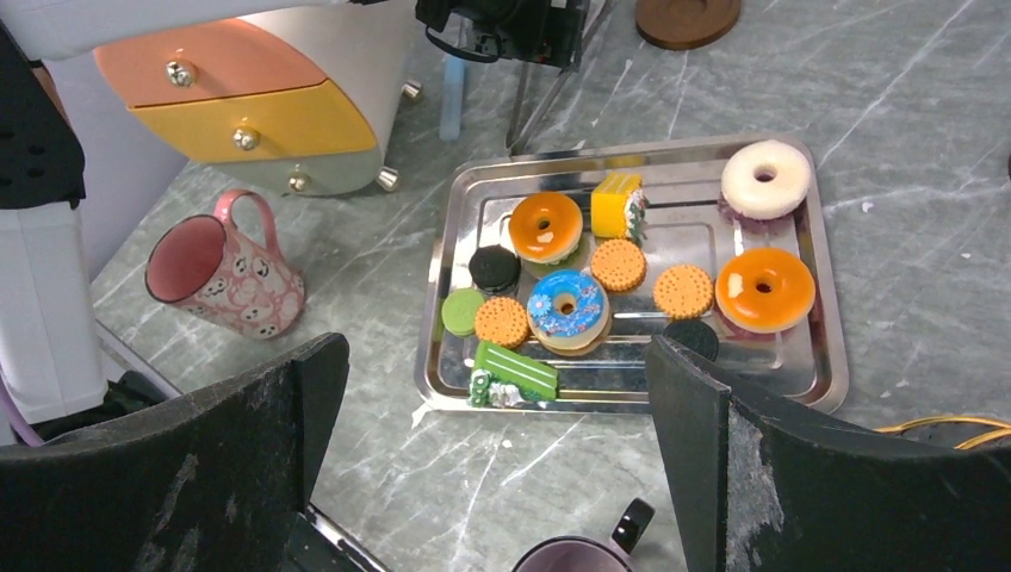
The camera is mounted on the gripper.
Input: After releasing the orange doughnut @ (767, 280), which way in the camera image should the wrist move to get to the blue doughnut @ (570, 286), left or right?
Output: Left
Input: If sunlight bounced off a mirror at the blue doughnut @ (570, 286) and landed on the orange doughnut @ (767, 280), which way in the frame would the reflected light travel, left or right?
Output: Right
